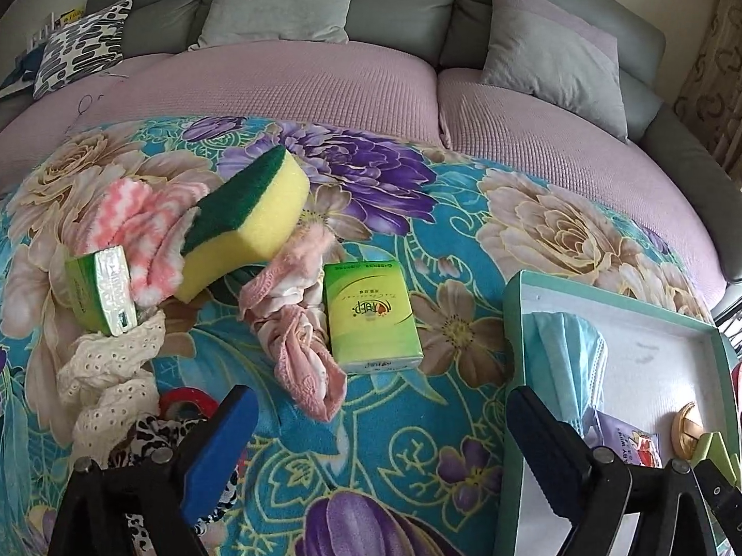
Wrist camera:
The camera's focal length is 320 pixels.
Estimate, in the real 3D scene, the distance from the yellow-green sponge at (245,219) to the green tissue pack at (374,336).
85 millimeters

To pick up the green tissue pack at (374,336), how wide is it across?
46 millimeters

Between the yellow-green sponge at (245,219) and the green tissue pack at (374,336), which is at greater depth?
The green tissue pack

